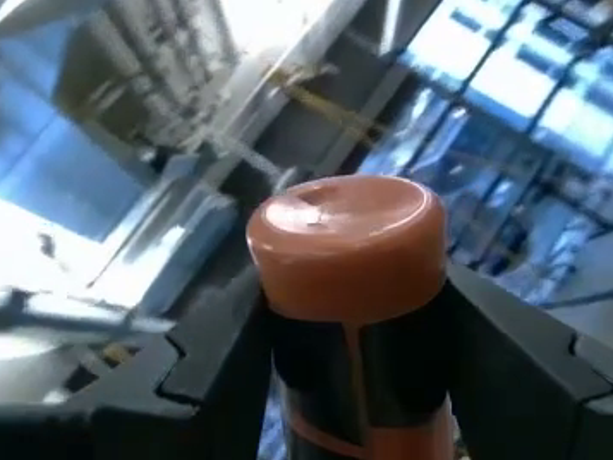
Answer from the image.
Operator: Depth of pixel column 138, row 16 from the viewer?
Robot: ~276.2 cm.
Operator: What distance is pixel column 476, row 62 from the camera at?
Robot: ~477.3 cm.
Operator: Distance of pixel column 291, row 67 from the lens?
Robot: ~460.7 cm.
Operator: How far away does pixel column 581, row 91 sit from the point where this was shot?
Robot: ~459.0 cm.
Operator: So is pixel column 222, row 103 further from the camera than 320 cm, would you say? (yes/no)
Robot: Yes.
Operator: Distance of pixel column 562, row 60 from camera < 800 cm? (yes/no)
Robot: Yes.
